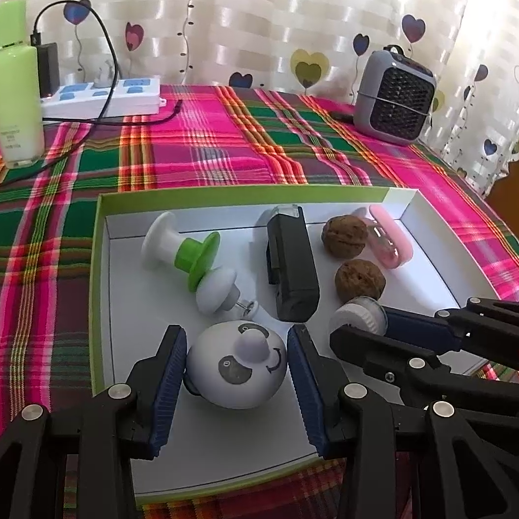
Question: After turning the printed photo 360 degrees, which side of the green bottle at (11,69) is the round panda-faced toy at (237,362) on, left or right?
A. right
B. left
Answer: A.

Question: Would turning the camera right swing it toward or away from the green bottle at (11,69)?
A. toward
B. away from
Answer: B.

